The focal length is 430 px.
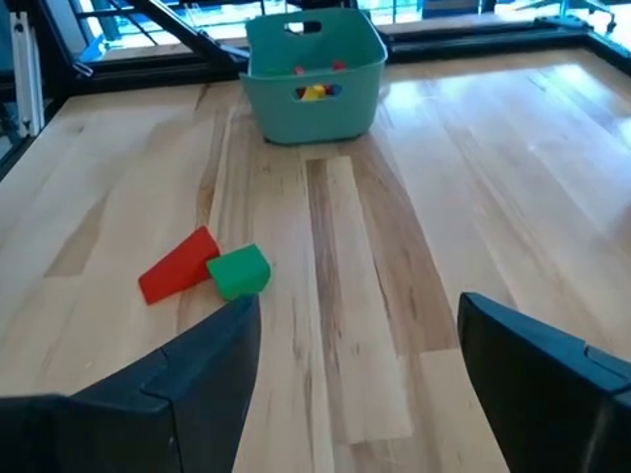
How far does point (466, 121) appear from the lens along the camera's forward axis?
1.539 feet

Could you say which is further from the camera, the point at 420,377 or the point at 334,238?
the point at 334,238

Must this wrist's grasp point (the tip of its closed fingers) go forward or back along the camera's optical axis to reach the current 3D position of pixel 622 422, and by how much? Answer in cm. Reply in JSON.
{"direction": "back", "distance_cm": 5.5}

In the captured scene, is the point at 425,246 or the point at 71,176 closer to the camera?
the point at 425,246

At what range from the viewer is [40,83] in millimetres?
536

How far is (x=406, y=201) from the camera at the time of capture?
0.373 meters

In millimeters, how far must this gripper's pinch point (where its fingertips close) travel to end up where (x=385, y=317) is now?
184

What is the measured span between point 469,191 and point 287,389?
0.238 meters

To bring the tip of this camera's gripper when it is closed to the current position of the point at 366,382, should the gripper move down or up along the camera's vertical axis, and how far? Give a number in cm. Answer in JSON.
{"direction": "down", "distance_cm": 6.8}

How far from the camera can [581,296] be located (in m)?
0.287

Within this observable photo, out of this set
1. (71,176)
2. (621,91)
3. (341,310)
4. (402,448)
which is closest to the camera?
(402,448)

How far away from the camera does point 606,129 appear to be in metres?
0.439

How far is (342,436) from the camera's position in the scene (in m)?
0.231

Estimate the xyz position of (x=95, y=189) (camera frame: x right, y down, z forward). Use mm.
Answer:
(-214, -45, 420)

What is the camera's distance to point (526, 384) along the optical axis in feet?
0.247

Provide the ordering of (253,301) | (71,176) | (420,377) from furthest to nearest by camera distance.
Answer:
(71,176)
(420,377)
(253,301)

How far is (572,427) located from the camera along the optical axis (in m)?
0.064

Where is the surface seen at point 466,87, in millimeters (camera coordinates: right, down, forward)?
(189, -187, 532)

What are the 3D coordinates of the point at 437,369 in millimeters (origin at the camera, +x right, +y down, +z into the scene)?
(74, 81, 256)

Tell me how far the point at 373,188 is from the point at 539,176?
0.501 ft

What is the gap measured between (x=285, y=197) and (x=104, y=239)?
15.8cm

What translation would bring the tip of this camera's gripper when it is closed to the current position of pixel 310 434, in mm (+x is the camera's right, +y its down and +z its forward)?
(-15, 89, 125)

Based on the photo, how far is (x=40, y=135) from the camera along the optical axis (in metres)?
0.512

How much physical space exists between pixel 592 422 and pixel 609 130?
482 millimetres

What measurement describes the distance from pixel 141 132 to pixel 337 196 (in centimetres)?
26.5

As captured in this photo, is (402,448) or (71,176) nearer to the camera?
(402,448)

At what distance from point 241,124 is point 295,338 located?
0.304 metres
